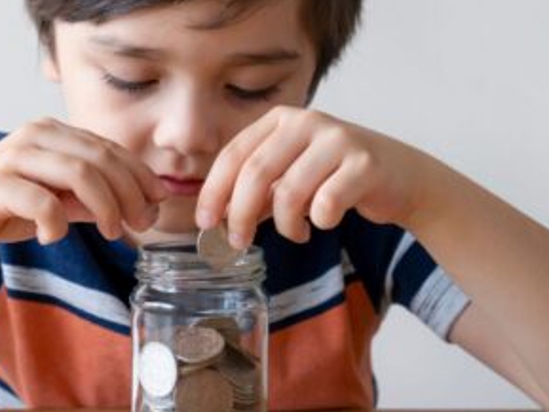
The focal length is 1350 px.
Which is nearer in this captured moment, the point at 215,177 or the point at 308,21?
the point at 215,177

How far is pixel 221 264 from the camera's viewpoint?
0.87 m

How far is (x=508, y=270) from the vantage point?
101 centimetres

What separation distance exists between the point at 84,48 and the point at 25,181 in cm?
20

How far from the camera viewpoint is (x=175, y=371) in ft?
2.74

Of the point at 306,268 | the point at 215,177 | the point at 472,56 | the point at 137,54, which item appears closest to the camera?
the point at 215,177

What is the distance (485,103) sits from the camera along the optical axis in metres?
1.98

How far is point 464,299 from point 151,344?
15.9 inches

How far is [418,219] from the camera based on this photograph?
97 centimetres

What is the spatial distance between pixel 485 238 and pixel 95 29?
34 centimetres

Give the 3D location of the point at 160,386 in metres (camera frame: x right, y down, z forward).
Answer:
(-0.07, 0.11, 0.85)

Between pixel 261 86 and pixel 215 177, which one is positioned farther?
pixel 261 86

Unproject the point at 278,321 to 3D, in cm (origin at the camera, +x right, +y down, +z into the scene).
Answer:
(0, 11, 124)

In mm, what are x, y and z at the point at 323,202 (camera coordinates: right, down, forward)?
(31, -3, 864)

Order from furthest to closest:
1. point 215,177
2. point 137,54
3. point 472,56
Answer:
point 472,56, point 137,54, point 215,177

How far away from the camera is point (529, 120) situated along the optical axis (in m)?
1.99

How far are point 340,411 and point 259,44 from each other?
0.94 ft

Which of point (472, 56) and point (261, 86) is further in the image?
point (472, 56)

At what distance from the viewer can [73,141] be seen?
886mm

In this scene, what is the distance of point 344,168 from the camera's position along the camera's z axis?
34.3 inches

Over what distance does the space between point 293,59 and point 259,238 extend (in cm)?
25

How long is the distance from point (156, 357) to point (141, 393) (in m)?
0.04

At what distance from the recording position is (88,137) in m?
0.89
